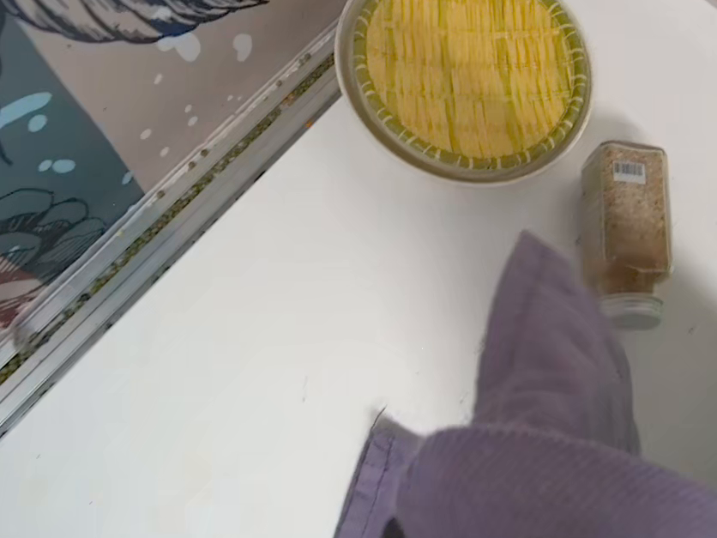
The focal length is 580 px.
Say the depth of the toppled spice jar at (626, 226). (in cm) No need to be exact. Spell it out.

Thirty-six centimetres

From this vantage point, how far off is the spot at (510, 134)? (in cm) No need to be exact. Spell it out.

Forty-one centimetres

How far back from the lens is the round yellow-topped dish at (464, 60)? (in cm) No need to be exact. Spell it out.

Forty-three centimetres

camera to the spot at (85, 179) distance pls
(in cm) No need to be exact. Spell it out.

Thirty-nine centimetres

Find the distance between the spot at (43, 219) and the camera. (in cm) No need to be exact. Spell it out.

Thirty-nine centimetres

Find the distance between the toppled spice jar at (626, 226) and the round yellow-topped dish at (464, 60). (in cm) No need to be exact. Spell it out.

Seventeen centimetres

